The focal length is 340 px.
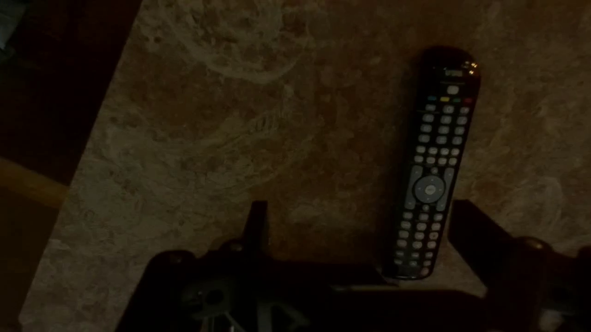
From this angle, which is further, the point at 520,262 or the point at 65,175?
the point at 65,175

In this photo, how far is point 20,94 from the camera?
0.807 meters

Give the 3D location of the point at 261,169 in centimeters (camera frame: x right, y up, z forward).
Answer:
(-3.3, -0.1, 30.9)

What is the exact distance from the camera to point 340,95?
29.0cm

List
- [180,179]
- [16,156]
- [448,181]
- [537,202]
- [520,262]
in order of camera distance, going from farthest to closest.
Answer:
[16,156]
[537,202]
[180,179]
[448,181]
[520,262]

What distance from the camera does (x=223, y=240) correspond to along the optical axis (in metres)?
0.332

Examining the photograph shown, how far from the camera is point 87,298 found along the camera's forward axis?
344 millimetres

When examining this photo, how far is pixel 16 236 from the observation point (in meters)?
0.706

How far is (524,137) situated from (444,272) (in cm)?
15.4

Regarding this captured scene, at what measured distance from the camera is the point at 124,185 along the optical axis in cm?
30.8

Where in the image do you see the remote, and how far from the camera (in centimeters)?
(427,188), 27.8 centimeters

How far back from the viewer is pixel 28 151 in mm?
854

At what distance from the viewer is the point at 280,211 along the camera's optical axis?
324mm

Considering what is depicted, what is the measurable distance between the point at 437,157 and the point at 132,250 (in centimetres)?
29.2

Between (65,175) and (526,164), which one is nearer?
(526,164)

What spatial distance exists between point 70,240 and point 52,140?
0.673m

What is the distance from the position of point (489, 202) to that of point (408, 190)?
0.108m

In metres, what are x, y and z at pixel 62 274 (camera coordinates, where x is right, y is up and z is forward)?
(-0.232, -0.104, 0.334)
